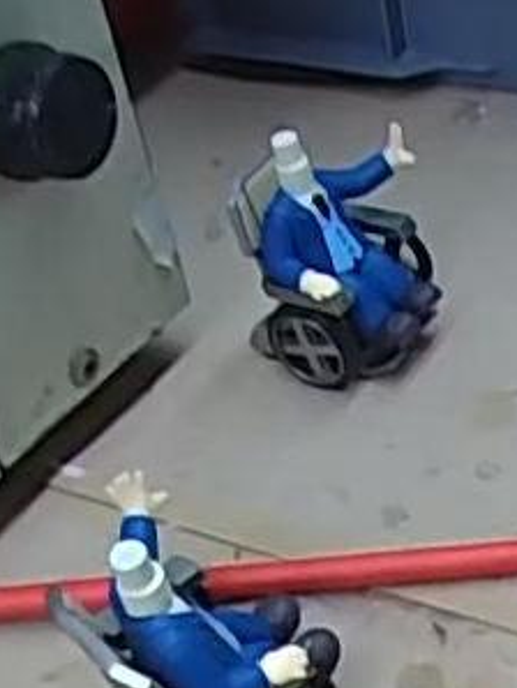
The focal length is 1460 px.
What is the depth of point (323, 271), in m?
0.377
